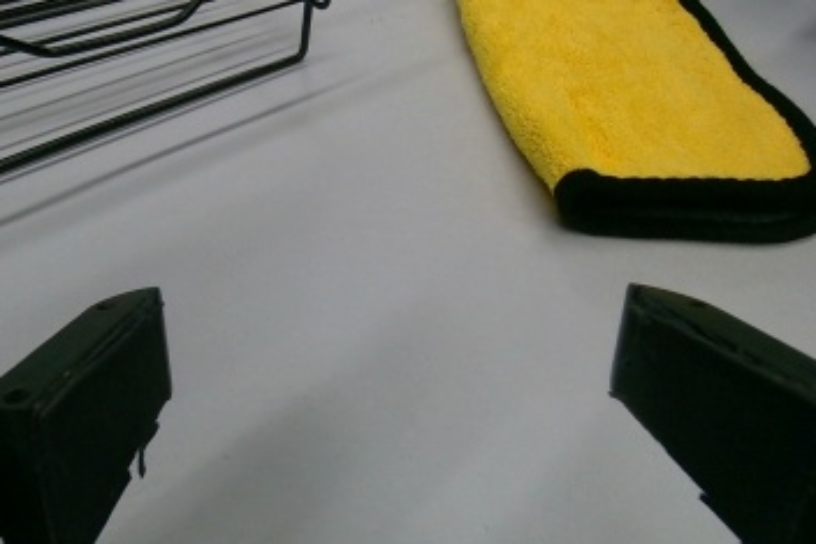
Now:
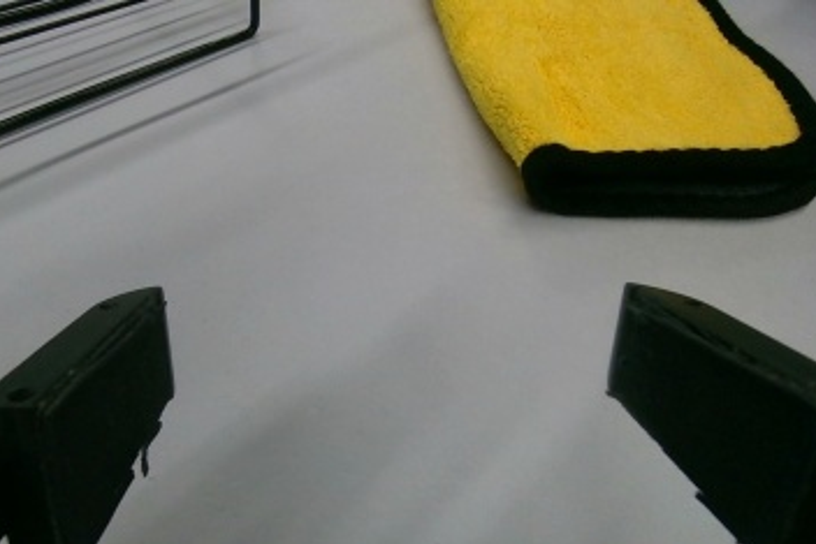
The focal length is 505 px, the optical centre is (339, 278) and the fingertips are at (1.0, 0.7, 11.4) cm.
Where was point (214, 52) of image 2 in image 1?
[264, 74]
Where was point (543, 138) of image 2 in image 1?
[575, 164]
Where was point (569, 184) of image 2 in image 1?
[599, 207]
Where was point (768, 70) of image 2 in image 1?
[779, 108]
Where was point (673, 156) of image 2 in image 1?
[694, 184]
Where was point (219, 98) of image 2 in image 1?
[269, 117]
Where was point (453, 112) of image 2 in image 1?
[488, 137]
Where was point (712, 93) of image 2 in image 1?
[728, 128]
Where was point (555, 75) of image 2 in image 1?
[582, 106]
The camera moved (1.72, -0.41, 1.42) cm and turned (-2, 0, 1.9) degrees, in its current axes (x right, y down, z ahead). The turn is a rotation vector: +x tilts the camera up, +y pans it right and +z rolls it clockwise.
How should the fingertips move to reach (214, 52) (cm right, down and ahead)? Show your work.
Same point in image 1: (264, 74)
Lens distortion: small
Corrected for the turn = (264, 74) rotated by (2, 0, -1.9) degrees = (256, 56)
Disparity in x = 256 - 214 = 42 px
Pixels from centre = 256 - 339 = -83 px
Depth = (focal length * move right - pixels from centre * move ahead) / disparity = (505 * 1.72 - (-83) * 1.42) / 42 = (868.6 - (-117.86)) / 42 = 986.46 / 42 = 23.5 cm
Right of the camera = (x - centre x) * depth / focal length = (214 - 339) * 23.5 / 505 = -5.8 cm
Down from the camera = (y - centre y) * depth / focal length = (52 - 278) * 23.5 / 505 = -10.5 cm
Offset = (right, down, depth) - fingertips = (-5.8, -10.5, 23.5) - (1.0, 0.7, 11.4) = (-6.8, -11.2, 12.1) cm
Would closing now pinch that exact spot? no
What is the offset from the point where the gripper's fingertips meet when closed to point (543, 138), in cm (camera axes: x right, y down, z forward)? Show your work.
Same point in image 1: (575, 164)
Lens distortion: small
Corrected for the turn = (575, 164) rotated by (2, 0, -1.9) degrees = (573, 137)
Disparity in x = 573 - 543 = 30 px
Pixels from centre = 573 - 339 = 234 px
Depth = (focal length * move right - pixels from centre * move ahead) / disparity = (505 * 1.72 - 234 * 1.42) / 30 = (868.6 - 332.28) / 30 = 536.32 / 30 = 17.9 cm
Right of the camera = (x - centre x) * depth / focal length = (543 - 339) * 17.9 / 505 = 7.2 cm
Down from the camera = (y - centre y) * depth / focal length = (138 - 278) * 17.9 / 505 = -5.0 cm
Offset = (right, down, depth) - fingertips = (7.2, -5.0, 17.9) - (1.0, 0.7, 11.4) = (6.2, -5.7, 6.5) cm
Would closing now pinch that exact spot? no
